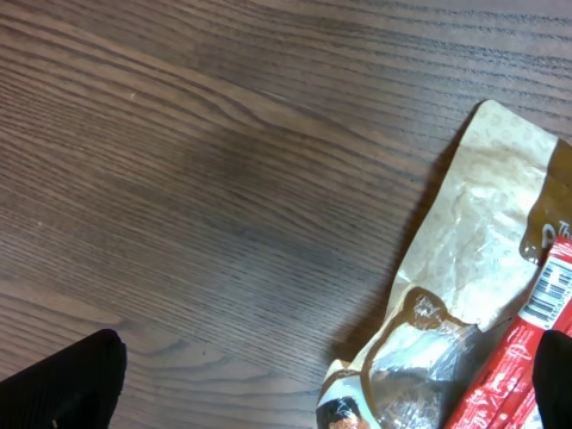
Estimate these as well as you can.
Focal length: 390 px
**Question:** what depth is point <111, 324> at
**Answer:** 0.263 metres

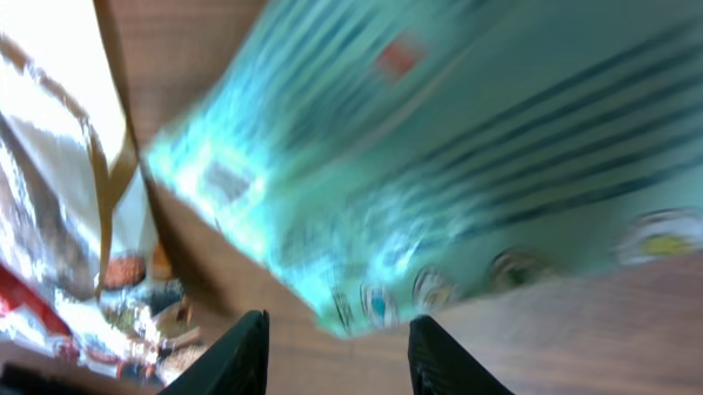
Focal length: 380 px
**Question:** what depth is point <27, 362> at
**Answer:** 0.342 metres

